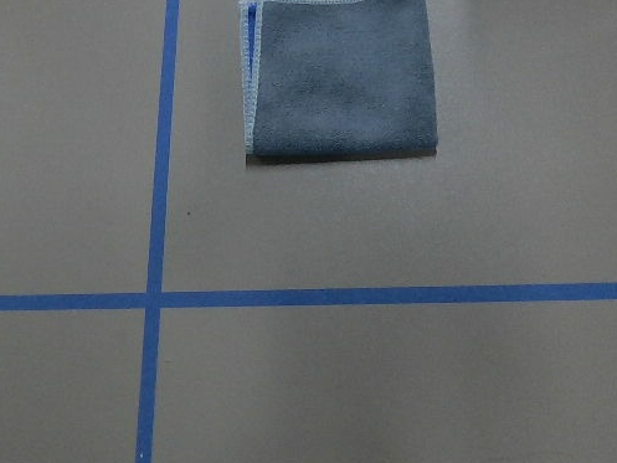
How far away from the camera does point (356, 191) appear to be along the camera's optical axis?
372 millimetres

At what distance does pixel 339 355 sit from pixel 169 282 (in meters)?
0.12

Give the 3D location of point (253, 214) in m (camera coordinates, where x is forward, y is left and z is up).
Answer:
(0.374, 0.036, 0.011)

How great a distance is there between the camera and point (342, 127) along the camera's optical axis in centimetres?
37.2

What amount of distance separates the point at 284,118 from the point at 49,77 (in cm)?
18.2

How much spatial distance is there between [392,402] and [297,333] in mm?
69

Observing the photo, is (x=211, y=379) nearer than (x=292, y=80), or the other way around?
(x=211, y=379)

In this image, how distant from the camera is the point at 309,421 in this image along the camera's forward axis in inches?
13.57

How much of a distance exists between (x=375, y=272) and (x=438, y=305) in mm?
43

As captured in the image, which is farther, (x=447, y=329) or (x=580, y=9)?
(x=580, y=9)

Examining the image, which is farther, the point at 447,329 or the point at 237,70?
the point at 237,70

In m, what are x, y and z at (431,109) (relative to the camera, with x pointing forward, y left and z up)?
(0.367, -0.078, 0.078)

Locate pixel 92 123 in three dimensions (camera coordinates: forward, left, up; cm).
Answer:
(39.8, 15.3, 7.6)

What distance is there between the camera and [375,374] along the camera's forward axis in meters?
0.35

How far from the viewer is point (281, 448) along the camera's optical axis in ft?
1.12

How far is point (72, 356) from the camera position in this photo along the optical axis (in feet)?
1.19

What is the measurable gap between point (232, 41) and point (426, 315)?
0.754 ft

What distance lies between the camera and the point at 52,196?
38.8cm

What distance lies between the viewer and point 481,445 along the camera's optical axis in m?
0.34

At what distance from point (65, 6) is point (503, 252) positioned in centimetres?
35.9

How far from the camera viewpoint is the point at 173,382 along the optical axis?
13.99 inches
